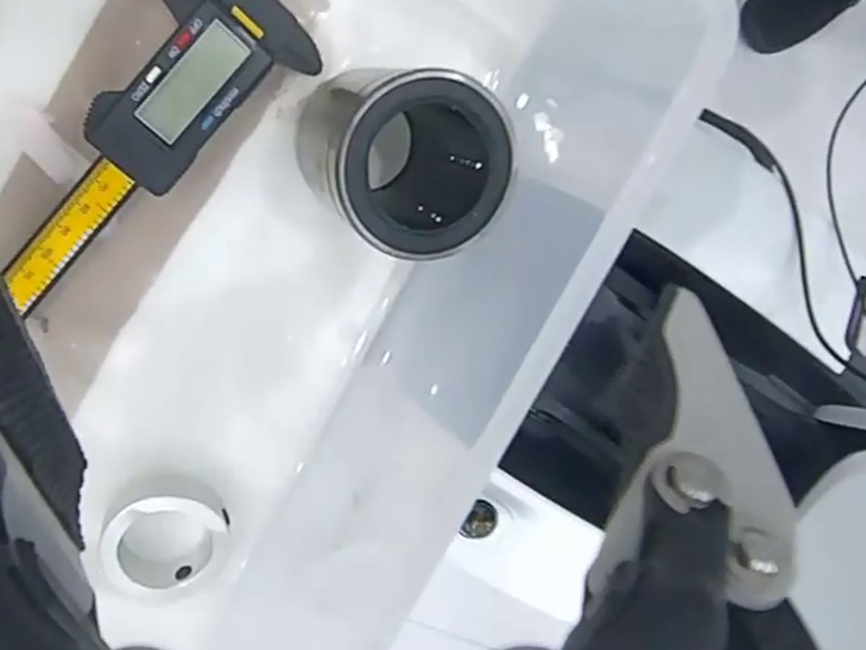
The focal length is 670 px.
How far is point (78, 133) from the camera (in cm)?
22.3
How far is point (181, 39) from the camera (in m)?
0.207
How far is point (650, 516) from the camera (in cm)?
8.5
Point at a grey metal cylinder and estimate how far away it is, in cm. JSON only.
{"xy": [410, 152], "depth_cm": 24.7}
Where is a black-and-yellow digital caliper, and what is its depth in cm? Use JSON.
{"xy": [230, 34], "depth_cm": 20.9}
